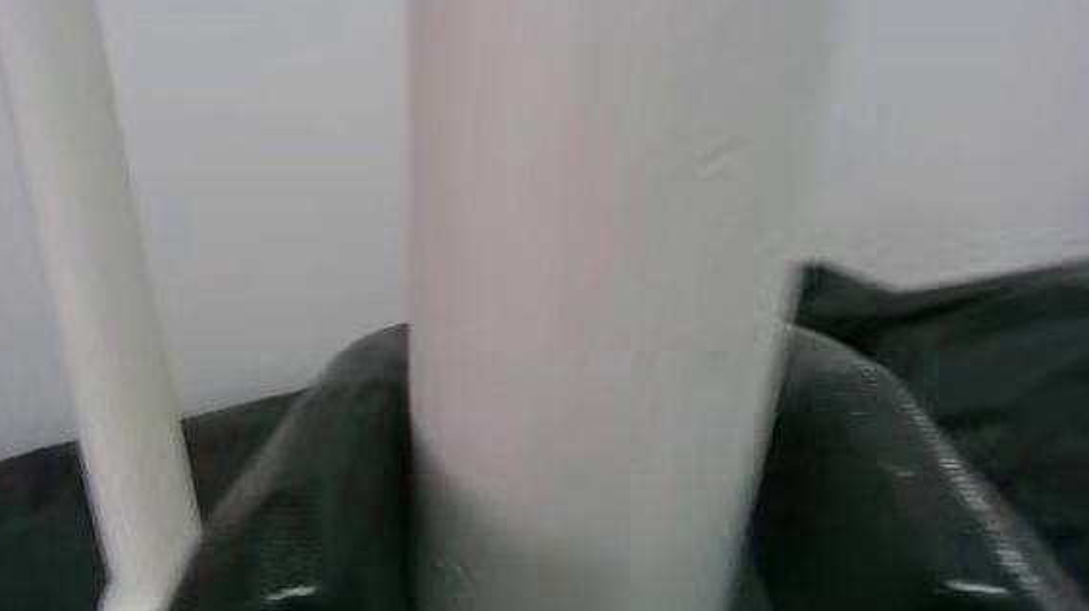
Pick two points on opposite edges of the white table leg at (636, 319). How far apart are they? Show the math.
Actual size ≈ 3.3 cm
Endpoints: (411, 319), (785, 319)
Size in pixels = 785 - 411 = 374 px
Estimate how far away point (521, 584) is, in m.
0.07
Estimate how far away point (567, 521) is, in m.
0.07
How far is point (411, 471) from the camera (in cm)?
7.5
